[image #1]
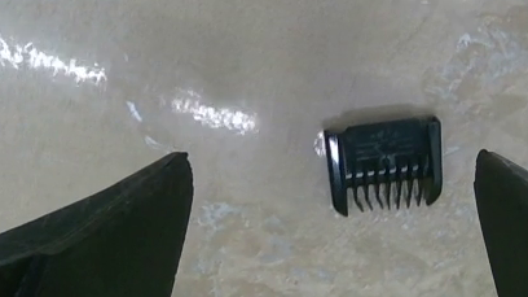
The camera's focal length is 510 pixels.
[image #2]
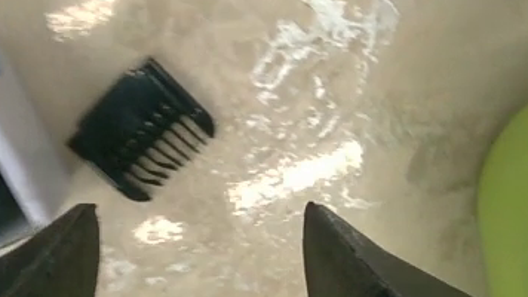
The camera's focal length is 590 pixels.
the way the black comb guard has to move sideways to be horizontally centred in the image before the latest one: left.
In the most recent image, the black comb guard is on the left.
